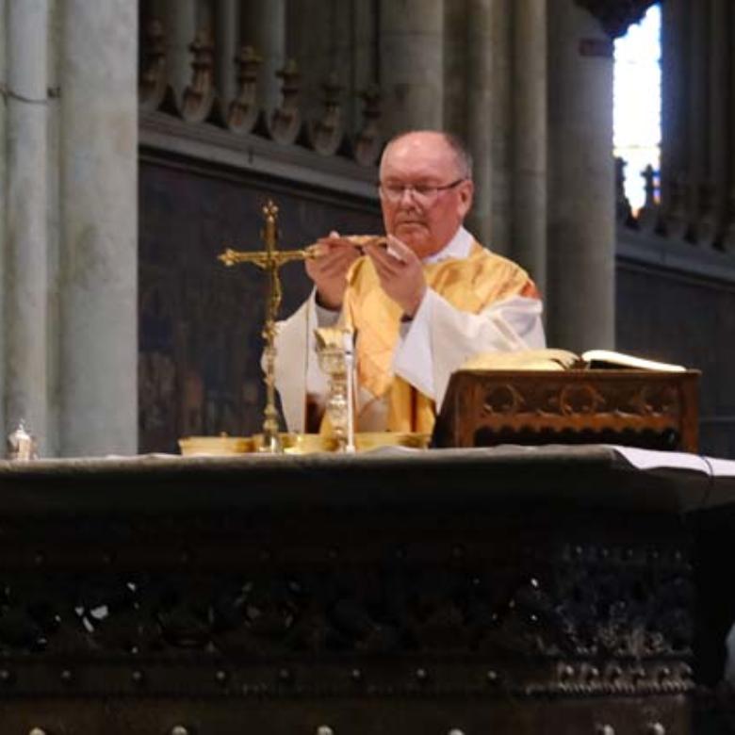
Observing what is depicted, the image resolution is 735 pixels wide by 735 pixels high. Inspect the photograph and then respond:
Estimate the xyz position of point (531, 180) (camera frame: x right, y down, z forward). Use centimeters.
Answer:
(92, -104, 1792)

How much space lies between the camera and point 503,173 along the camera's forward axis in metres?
17.9

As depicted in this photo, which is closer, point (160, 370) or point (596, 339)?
point (160, 370)

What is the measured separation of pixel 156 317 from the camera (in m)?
14.4

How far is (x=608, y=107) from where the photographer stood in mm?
18344

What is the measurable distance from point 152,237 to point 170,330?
17.5 inches

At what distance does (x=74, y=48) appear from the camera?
40.7 ft

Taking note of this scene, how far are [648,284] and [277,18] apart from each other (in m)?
3.91

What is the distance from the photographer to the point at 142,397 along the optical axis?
14.3 m

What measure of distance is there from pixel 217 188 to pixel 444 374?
7577 millimetres

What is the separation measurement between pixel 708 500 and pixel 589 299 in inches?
539

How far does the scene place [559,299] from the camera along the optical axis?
59.2 feet

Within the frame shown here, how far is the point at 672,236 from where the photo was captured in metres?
20.0

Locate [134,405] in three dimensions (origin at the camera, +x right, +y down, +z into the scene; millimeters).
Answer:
(-908, 149, 12523)

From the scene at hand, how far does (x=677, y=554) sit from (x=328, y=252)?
8.61 feet

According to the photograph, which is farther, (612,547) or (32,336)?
(32,336)

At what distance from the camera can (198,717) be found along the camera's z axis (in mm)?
4133

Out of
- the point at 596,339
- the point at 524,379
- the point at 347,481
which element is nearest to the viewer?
the point at 347,481

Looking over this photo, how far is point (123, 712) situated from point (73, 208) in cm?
831

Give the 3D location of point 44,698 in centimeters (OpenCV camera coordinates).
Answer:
(-42, 43, 418)

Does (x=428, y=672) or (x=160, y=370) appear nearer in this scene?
(x=428, y=672)

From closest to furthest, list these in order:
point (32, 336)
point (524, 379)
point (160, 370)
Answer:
point (524, 379) < point (32, 336) < point (160, 370)

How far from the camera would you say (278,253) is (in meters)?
6.12
